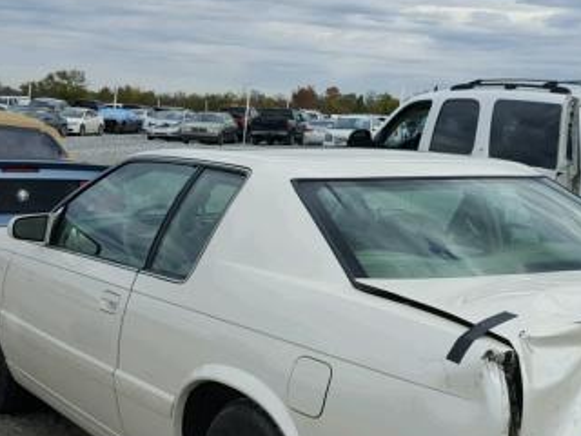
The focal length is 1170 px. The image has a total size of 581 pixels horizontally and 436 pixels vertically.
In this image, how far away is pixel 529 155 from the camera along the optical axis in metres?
8.78

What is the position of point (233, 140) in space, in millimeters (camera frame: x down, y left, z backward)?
(-3290, 2417, -50791)

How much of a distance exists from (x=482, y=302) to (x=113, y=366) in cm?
169

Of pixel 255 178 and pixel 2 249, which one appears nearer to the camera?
pixel 255 178

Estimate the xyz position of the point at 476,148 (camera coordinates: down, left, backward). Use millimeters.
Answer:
(-560, -1484, -9282)

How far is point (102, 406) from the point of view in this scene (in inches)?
179

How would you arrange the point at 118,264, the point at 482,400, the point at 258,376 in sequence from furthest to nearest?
the point at 118,264
the point at 258,376
the point at 482,400

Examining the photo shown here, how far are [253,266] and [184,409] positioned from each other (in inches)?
22.0

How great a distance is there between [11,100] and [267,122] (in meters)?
20.6

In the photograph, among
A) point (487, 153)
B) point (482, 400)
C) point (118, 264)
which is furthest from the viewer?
point (487, 153)

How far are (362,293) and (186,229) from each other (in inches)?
43.4

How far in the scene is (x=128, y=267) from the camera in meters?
4.52

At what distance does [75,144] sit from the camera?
45543 millimetres

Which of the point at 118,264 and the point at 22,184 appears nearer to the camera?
the point at 118,264

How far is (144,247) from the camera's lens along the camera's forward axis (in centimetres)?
450

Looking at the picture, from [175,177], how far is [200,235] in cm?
51

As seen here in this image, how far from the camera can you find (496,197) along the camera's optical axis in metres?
4.29

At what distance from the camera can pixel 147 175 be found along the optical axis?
16.0ft

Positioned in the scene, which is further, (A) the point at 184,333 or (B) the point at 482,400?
(A) the point at 184,333

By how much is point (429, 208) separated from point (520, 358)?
1.27 metres

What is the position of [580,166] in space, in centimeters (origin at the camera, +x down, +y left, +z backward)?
(-38, -208, -830)

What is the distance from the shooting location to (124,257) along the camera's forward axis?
461 centimetres

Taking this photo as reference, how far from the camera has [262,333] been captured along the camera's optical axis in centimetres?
355
